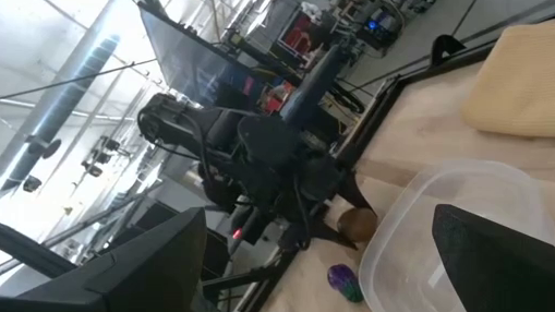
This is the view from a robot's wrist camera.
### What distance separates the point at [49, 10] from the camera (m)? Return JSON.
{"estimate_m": 3.450}

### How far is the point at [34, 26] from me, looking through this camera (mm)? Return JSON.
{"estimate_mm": 3392}

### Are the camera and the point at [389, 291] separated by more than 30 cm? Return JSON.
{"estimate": true}

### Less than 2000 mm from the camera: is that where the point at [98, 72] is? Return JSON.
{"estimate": false}

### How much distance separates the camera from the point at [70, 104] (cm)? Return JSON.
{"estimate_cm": 375.2}

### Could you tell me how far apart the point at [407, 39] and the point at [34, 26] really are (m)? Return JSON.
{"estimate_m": 4.089}

